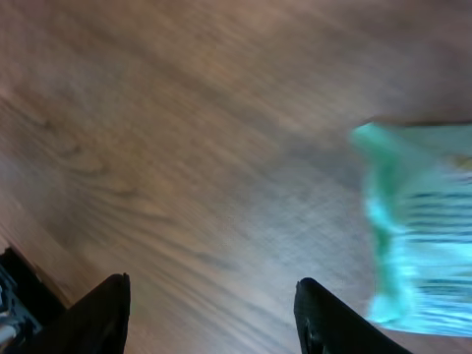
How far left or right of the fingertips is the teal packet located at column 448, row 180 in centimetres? 8.9 cm right
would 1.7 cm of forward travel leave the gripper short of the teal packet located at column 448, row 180 yes
